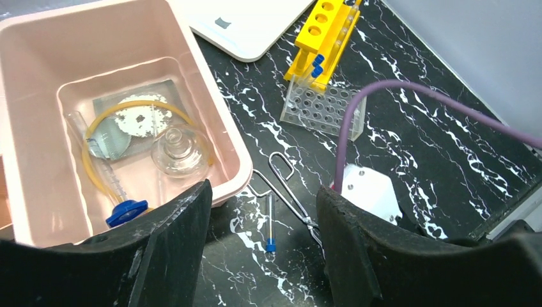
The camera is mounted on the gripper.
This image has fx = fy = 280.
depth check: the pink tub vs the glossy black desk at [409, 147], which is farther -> the glossy black desk
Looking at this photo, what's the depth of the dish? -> ~37.1 cm
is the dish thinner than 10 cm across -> yes
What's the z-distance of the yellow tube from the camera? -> ~38.1 cm
